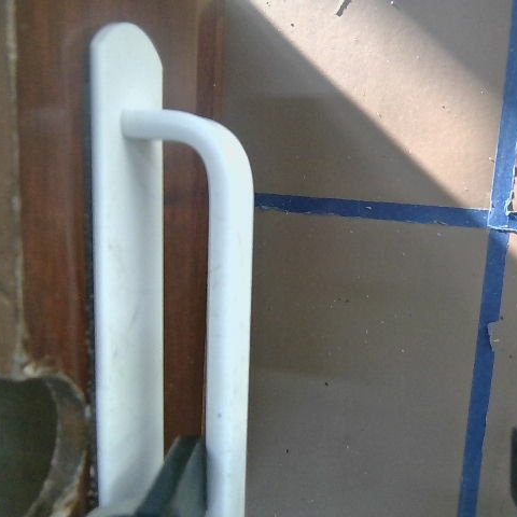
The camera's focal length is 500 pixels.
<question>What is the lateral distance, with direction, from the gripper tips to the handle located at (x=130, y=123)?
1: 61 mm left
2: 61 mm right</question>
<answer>1</answer>
